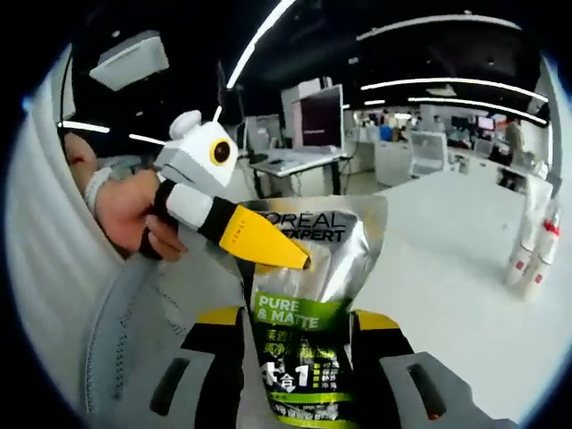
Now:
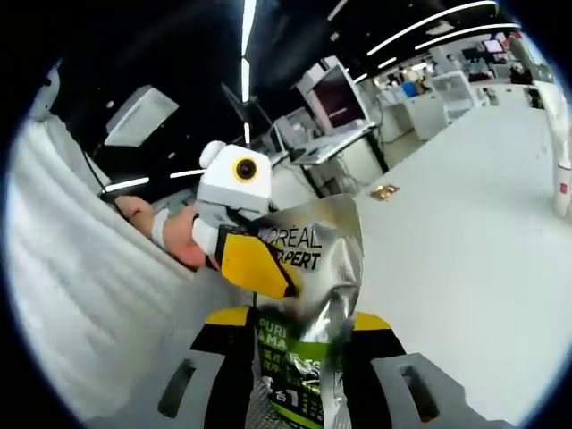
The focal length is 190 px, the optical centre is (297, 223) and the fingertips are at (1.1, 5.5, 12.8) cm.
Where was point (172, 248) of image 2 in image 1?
[101, 215]
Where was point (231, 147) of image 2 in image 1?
[214, 125]
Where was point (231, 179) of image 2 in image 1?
[206, 156]
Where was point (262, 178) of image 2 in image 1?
[229, 167]
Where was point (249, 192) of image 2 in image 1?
[215, 176]
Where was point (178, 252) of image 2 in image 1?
[107, 222]
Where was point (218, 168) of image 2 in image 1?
[198, 140]
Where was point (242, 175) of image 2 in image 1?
[216, 157]
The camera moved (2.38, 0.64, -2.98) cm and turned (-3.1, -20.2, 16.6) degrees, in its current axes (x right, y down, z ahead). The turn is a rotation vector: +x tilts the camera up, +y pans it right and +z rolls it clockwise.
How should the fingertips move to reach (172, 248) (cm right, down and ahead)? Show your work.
Same point in image 1: (101, 215)
Lens distortion: too large to triangulate
Estimated depth ~ 20.9 cm
Right of the camera ~ -16.6 cm
Down from the camera ~ 3.2 cm
From the fingertips = (right, down, depth) - fingertips = (-16.6, 3.2, 20.9) - (1.1, 5.5, 12.8) = (-17.7, -2.3, 8.1) cm
Between the fingers? no
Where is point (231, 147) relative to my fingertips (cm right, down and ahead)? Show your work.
Same point in image 1: (214, 125)
Lens distortion: too large to triangulate
Estimated depth ~ 16.8 cm
Right of the camera ~ -6.5 cm
Down from the camera ~ -7.5 cm
From the fingertips = (right, down, depth) - fingertips = (-6.5, -7.5, 16.8) - (1.1, 5.5, 12.8) = (-7.6, -13.0, 4.0) cm
Between the fingers? no
